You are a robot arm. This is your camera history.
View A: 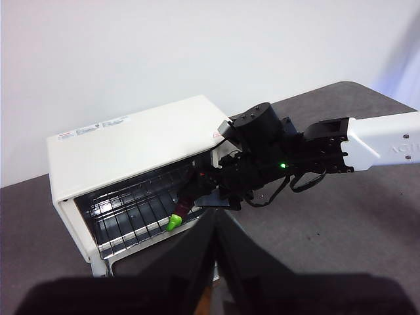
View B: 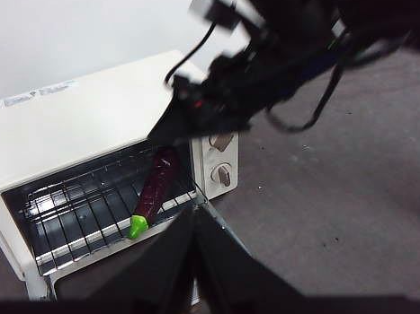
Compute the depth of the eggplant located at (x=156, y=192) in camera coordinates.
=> around 593mm
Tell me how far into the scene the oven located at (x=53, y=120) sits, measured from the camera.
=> around 562mm
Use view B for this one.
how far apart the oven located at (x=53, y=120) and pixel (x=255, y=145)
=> around 406mm
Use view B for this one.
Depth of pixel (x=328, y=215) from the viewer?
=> around 685mm
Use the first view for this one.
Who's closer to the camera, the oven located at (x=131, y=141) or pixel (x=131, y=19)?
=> the oven located at (x=131, y=141)
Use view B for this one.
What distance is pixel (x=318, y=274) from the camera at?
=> around 604mm
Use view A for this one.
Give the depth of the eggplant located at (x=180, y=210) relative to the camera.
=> around 571mm
